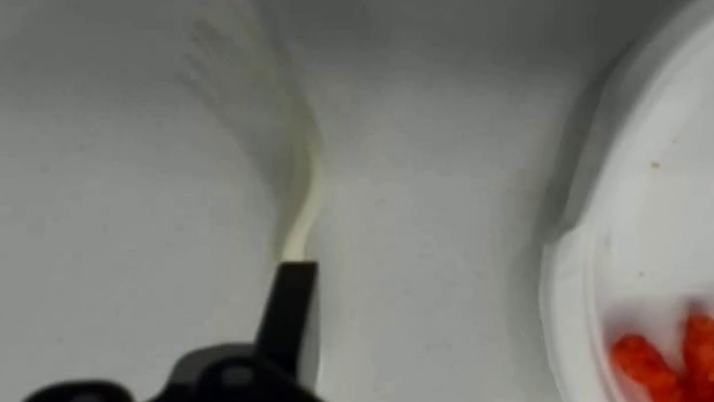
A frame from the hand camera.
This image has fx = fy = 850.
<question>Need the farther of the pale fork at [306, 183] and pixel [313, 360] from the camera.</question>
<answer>the pale fork at [306, 183]</answer>
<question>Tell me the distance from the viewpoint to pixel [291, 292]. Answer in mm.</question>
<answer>143 millimetres</answer>
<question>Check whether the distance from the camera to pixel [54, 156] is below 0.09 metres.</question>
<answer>no</answer>
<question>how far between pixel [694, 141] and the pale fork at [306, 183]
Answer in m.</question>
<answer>0.094 metres</answer>
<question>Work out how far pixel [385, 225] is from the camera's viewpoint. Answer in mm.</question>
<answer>205 millimetres</answer>
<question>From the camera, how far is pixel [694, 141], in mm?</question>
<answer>203 millimetres</answer>
